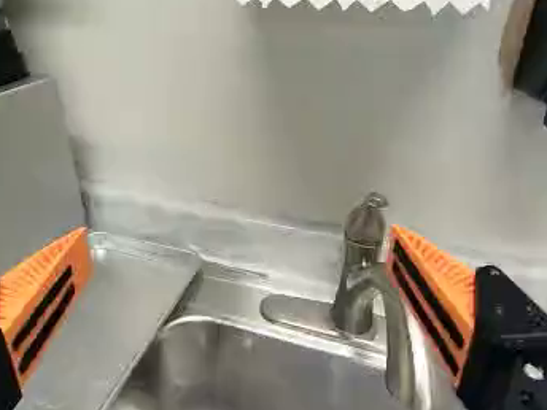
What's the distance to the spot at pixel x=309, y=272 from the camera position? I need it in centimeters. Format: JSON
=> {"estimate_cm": 65.4}
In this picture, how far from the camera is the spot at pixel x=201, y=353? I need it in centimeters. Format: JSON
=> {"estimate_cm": 60.0}
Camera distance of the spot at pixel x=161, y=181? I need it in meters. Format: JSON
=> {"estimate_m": 0.664}
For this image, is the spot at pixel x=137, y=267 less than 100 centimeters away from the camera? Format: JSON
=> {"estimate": true}
